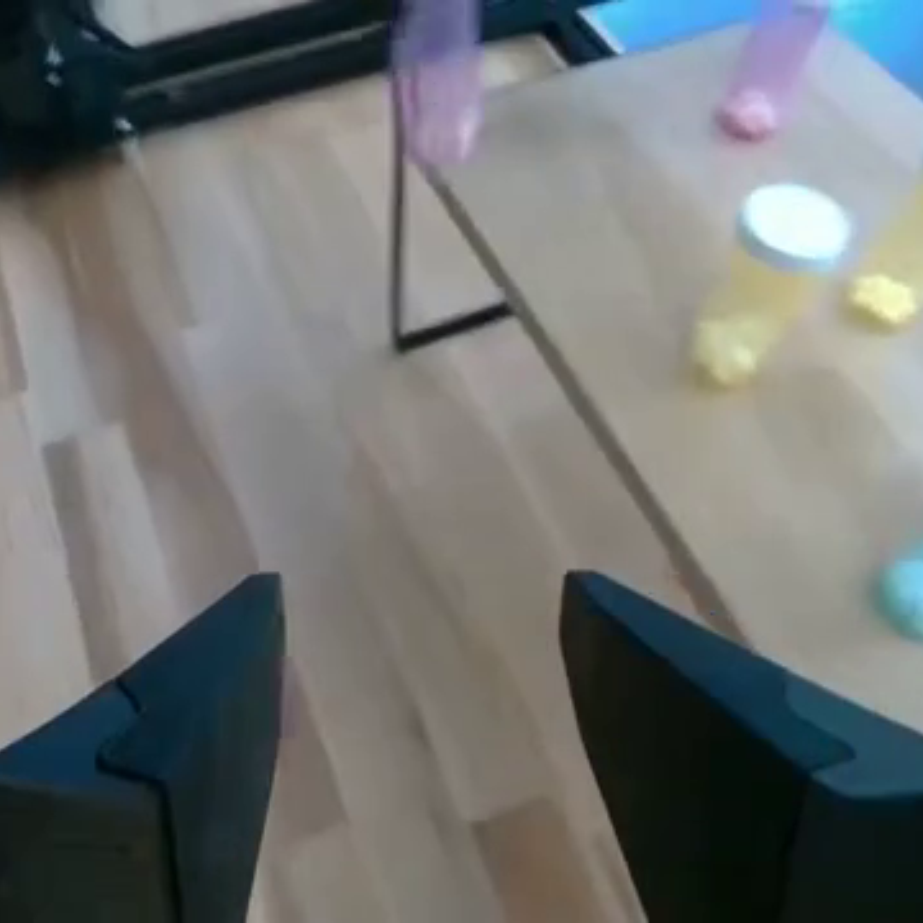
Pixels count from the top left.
If you listed the objects in the order a Hebrew reader scans a line, which comes first, the pink bottle seen at [434, 42] or the white cap seen at [793, 219]?

the white cap

Would turning the camera to the right make the white cap seen at [793, 219] drift toward the edge of the frame?

no

